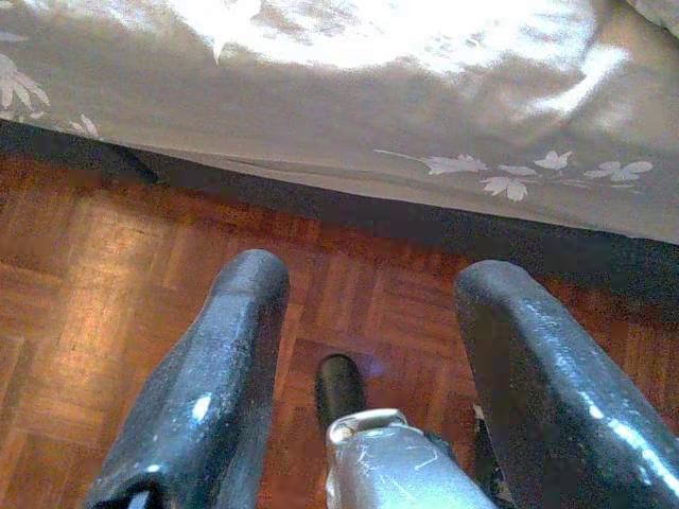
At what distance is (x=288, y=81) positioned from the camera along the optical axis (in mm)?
315

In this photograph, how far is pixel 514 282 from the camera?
0.085m

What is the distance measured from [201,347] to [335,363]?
0.593m

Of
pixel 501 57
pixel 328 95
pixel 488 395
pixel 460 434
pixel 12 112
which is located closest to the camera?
pixel 488 395

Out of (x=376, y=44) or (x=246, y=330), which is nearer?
(x=246, y=330)

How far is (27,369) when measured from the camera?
664mm

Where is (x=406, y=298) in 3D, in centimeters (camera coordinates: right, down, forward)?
(9.8, 6.8, 67.8)

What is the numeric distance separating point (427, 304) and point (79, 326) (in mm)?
552

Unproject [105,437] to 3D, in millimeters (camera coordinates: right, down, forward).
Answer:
(-370, 279, 650)

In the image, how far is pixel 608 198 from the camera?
379 mm

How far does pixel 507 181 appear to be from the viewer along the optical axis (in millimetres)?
384

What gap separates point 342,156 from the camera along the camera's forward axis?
0.390m

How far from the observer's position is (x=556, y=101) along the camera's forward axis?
0.986 ft

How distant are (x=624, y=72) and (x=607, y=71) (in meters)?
0.011

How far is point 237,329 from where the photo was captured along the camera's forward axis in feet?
0.216

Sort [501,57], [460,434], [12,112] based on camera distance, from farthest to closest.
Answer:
[460,434], [12,112], [501,57]

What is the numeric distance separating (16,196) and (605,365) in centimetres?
85.0

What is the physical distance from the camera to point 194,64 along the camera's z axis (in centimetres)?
31.8

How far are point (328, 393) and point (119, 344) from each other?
342 mm

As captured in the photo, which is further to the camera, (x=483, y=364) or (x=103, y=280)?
(x=103, y=280)

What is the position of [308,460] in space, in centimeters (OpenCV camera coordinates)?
(-5.8, 31.7, 65.8)

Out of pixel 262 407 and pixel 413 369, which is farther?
pixel 413 369

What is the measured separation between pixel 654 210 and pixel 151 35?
44.2 cm
